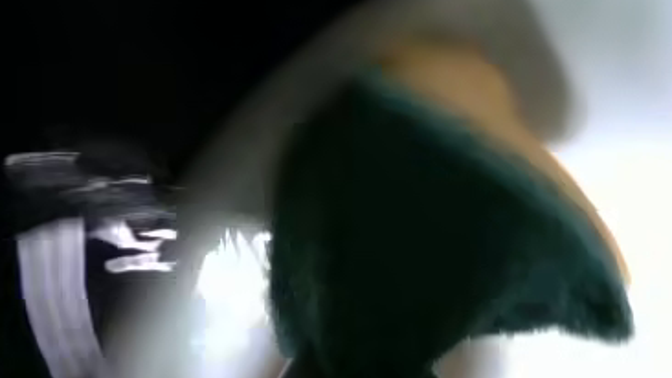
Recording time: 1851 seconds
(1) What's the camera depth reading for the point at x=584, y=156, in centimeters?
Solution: 11.0
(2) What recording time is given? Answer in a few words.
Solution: 1851 seconds
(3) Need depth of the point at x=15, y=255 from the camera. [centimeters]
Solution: 10.6
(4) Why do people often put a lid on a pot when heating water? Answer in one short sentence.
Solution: A lid traps heat so the water boils faster.
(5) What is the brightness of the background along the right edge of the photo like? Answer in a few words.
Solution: Bright, whitish and blurry
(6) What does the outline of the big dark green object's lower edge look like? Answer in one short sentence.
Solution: Its lower edge looks fuzzy and slightly ragged.
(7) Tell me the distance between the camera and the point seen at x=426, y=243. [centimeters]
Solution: 9.2
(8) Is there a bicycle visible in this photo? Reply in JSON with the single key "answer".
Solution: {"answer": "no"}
